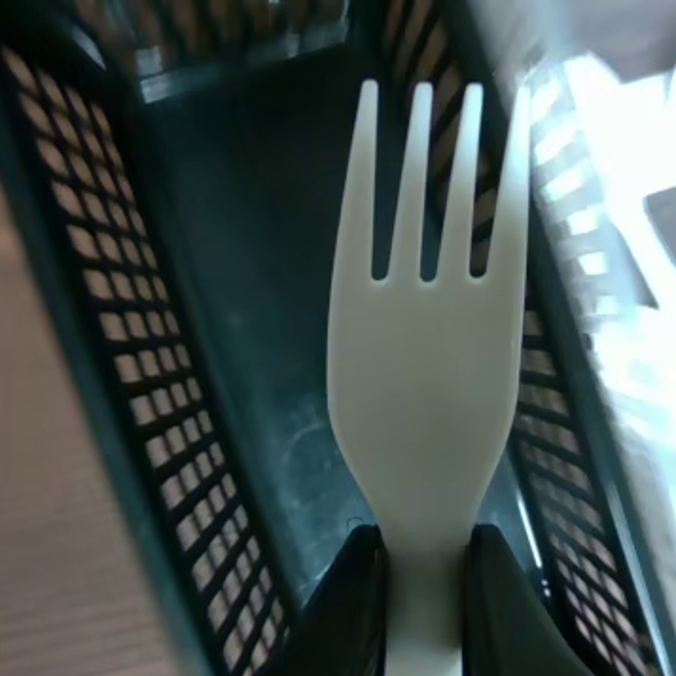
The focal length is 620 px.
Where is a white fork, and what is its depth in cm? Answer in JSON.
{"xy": [425, 334], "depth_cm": 8.5}
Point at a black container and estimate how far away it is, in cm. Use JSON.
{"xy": [171, 169], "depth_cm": 22.1}
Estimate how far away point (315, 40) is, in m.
0.227
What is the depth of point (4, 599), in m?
0.232
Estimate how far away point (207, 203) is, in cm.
22.3
